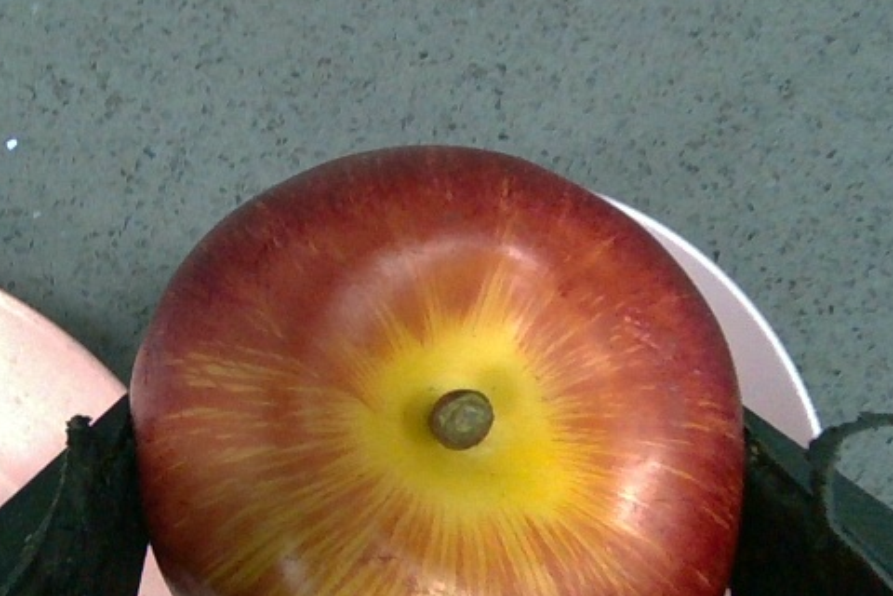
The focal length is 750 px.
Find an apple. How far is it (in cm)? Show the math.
Pixel: (438, 408)
Edges: (136, 435), (741, 435)
Apparent span = 741 - 136 = 605 px
Real span ≈ 6.7 cm
Depth = focal length * real span / apparent span = 750 * 6.7 / 605 = 8.3 cm
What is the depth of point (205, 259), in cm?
8.7
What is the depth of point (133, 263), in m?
0.19
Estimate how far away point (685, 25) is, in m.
0.24
